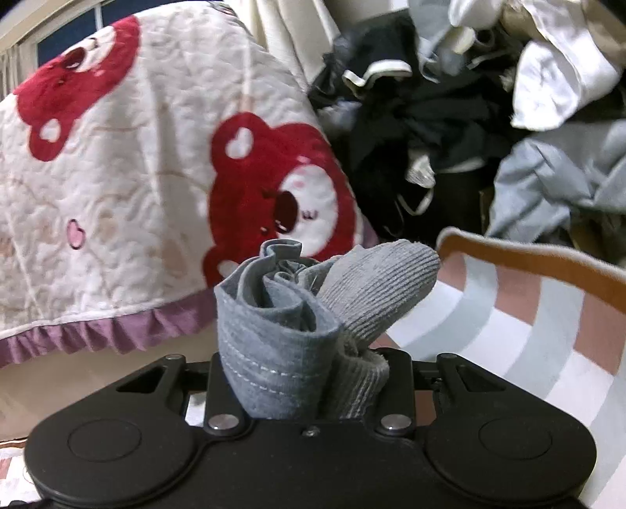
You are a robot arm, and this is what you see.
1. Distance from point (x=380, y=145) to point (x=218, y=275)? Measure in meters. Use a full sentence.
The Euclidean distance from point (x=218, y=275) to point (x=380, y=145) measures 0.260 m.
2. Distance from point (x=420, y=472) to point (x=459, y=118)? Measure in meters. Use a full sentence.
The Euclidean distance from point (x=459, y=118) to point (x=420, y=472) measures 0.359 m.
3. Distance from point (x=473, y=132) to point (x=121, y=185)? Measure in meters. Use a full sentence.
The Euclidean distance from point (x=121, y=185) to point (x=473, y=132) measures 0.410 m.
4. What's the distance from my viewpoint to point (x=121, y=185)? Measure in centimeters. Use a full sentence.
Relative to the camera, point (x=121, y=185) sits at a depth of 26.8 cm.
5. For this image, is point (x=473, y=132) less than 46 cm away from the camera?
Yes.
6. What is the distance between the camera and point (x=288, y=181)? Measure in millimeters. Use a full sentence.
Point (x=288, y=181) appears at a camera distance of 322 mm.
